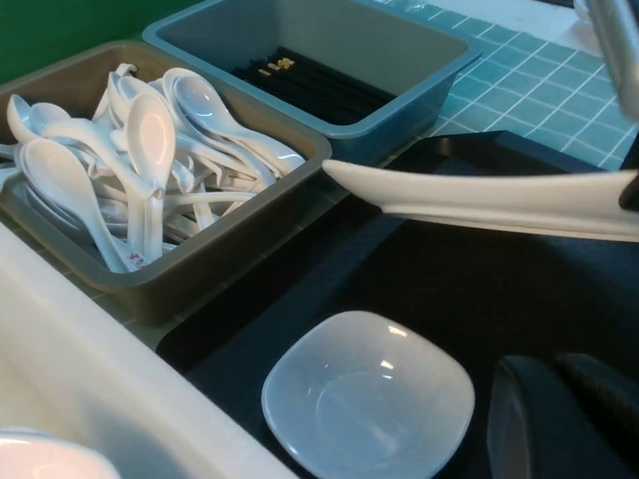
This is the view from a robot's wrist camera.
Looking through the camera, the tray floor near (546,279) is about fifty-two centimetres away.
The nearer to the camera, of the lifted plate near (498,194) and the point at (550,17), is the lifted plate near (498,194).
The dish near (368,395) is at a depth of forty-four centimetres.
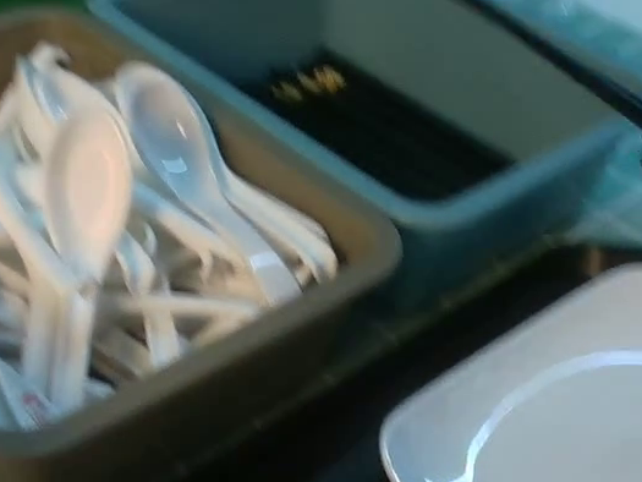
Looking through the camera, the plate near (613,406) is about fifty-six centimetres away.
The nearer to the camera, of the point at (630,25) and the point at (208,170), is the point at (208,170).
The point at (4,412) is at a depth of forty-six centimetres.
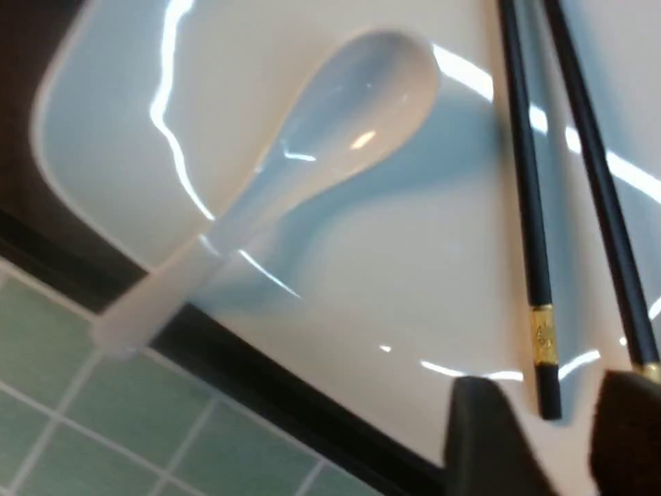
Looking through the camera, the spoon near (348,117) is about twenty-one centimetres away.
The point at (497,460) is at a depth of eight centimetres.
